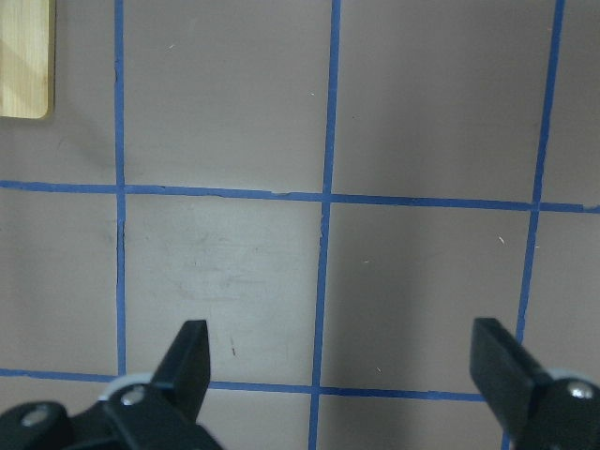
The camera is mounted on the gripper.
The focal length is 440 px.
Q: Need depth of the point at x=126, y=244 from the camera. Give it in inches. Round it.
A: 20in
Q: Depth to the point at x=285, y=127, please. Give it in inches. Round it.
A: 20in
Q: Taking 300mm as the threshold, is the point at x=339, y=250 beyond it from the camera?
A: yes
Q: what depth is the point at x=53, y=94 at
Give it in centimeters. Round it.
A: 50cm
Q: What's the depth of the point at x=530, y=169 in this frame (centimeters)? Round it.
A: 50cm
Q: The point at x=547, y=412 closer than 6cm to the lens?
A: no
